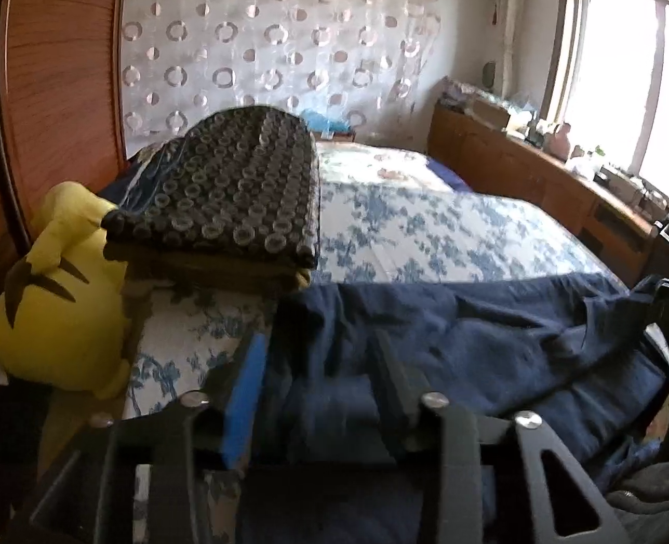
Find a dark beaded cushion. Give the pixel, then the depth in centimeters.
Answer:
(230, 193), 28.2 centimeters

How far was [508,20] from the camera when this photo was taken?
150.6 centimetres

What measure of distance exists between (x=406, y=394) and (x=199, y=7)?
2195 mm

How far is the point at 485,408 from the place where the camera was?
0.629 feet

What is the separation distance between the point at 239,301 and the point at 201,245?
2.45 inches

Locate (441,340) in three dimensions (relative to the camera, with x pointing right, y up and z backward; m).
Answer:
(0.085, -0.054, -0.242)

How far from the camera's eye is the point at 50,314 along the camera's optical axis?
0.955 ft

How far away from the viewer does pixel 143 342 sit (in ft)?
0.67

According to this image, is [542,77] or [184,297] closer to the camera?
[184,297]

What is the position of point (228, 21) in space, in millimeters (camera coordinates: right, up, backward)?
(-620, 1524, -1432)

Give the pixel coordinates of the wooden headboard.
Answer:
(58, 84)

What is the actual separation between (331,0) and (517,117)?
1.38 metres

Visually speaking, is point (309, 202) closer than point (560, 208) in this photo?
Yes

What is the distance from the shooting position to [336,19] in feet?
5.24

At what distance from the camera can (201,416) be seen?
7.1cm

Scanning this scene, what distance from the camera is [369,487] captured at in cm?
14.3

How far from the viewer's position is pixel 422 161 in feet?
5.09

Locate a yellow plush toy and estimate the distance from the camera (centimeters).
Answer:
(58, 307), 30.6 centimeters

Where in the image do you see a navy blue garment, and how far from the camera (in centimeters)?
(469, 344), 24.2 centimeters

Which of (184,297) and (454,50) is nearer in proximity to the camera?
(184,297)

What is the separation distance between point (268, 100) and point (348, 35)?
70.2cm
